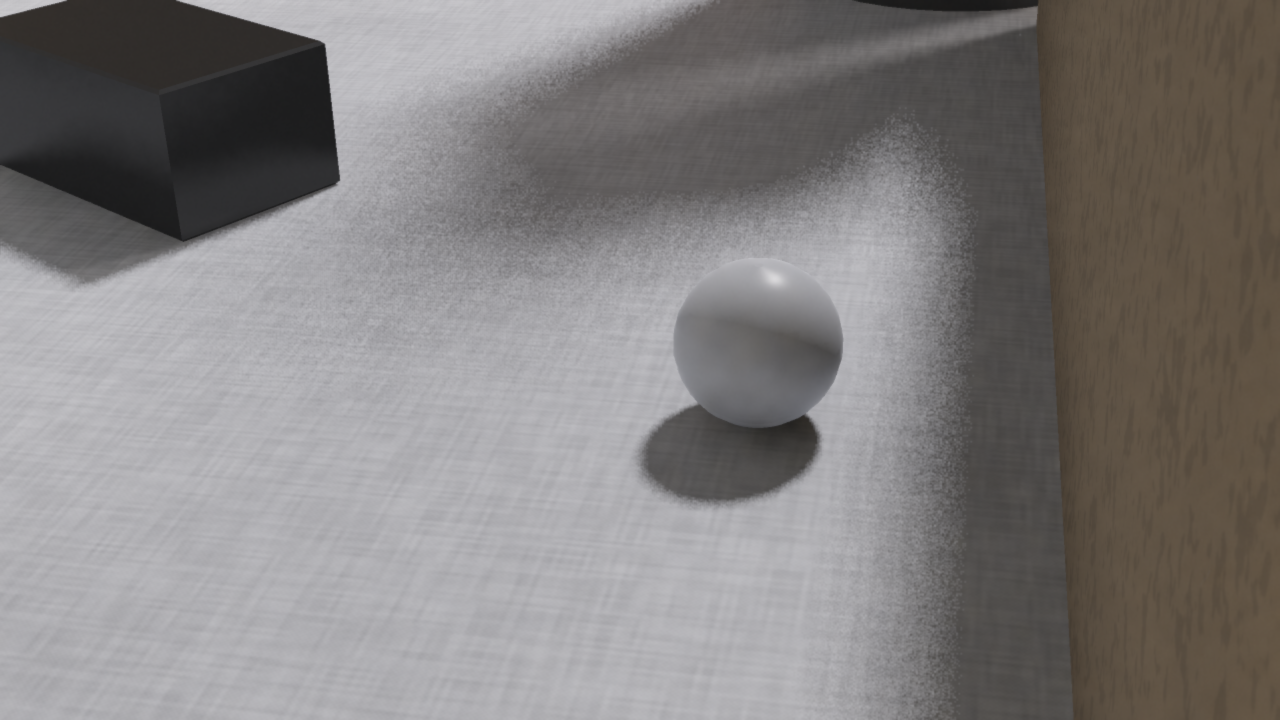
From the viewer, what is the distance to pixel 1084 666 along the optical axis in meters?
0.186

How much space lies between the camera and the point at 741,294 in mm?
242

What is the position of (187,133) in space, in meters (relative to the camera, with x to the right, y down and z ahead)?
(-0.084, -0.042, 0.314)

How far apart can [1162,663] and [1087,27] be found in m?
0.147

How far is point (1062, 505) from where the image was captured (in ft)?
0.767

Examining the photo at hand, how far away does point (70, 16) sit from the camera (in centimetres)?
35.1

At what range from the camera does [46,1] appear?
1.550 ft

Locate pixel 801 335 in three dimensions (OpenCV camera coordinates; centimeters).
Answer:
(2.3, -0.4, 24.1)

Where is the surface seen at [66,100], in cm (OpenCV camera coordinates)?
(-11.2, -5.1, 33.0)

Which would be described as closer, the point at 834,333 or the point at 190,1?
the point at 834,333

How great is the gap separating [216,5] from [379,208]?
0.162 m

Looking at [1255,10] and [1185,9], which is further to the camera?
[1185,9]

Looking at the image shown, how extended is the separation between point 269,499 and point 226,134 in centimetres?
10.6

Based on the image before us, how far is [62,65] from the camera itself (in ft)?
1.069

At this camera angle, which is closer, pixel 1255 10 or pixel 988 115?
pixel 1255 10

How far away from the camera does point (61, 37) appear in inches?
13.29

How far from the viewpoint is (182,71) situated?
0.317 m

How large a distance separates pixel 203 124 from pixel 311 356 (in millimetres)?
64

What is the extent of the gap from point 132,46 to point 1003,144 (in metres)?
0.180

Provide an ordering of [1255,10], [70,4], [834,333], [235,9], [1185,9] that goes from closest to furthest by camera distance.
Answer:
[1255,10] → [1185,9] → [834,333] → [70,4] → [235,9]

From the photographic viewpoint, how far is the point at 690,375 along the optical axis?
0.246 metres

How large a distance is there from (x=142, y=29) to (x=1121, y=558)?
0.817ft

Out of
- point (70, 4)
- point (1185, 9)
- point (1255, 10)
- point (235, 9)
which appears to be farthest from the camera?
point (235, 9)
